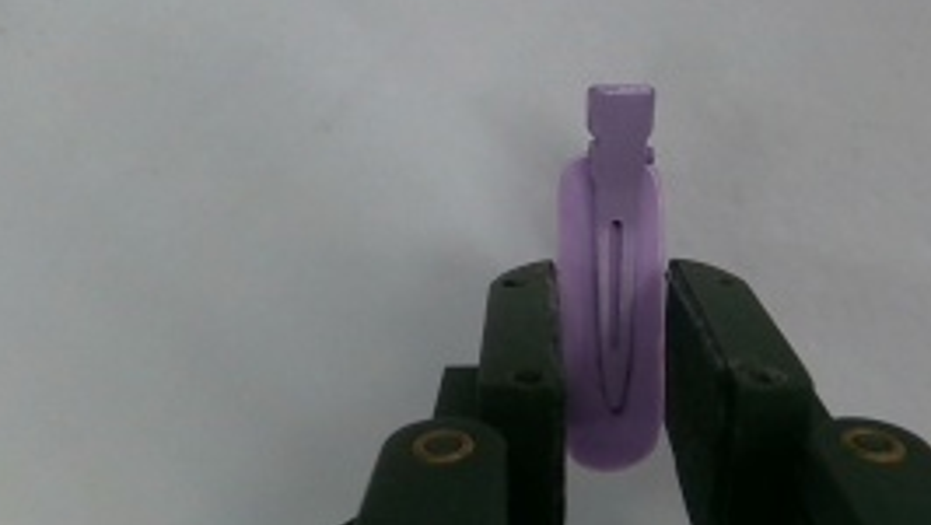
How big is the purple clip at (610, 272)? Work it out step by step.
Actual span ≈ 4.7 cm
Edges: (610, 85), (610, 467)
Span in pixels = 467 - 85 = 382 px
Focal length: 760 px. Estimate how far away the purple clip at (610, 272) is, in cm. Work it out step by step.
Distance from the camera = focal length × actual span / span in pixels = 760 × 4.7 / 382 = 9.4 cm
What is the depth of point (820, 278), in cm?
12.7
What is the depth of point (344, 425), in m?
0.129
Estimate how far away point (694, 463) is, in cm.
8.5
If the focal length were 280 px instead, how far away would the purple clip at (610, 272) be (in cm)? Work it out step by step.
Distance from the camera = focal length × actual span / span in pixels = 280 × 4.7 / 382 = 3.4 cm
